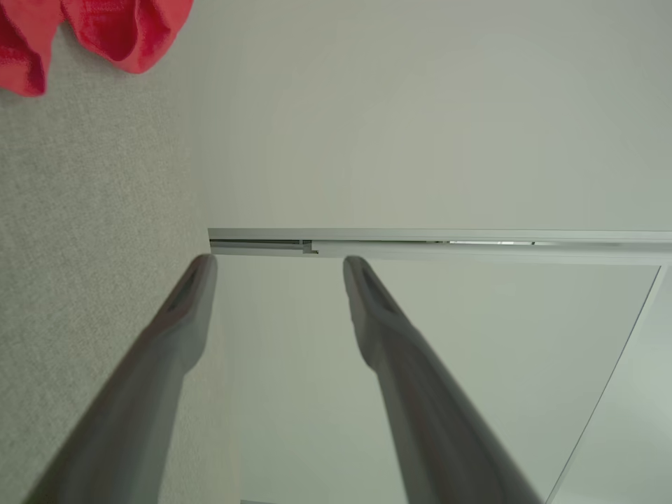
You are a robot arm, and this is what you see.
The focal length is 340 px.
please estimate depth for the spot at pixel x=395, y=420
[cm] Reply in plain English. In this image, the depth of the spot at pixel x=395, y=420 is roughly 7.3 centimeters.
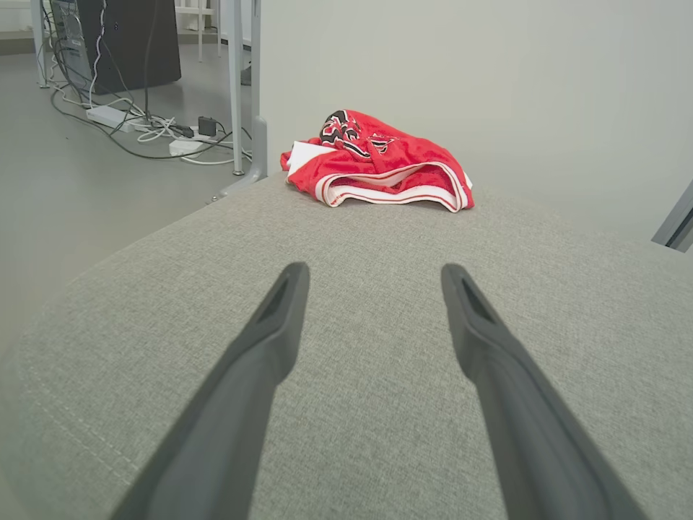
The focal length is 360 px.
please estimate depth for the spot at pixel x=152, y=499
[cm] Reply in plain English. In this image, the depth of the spot at pixel x=152, y=499 is roughly 5.3 centimeters.
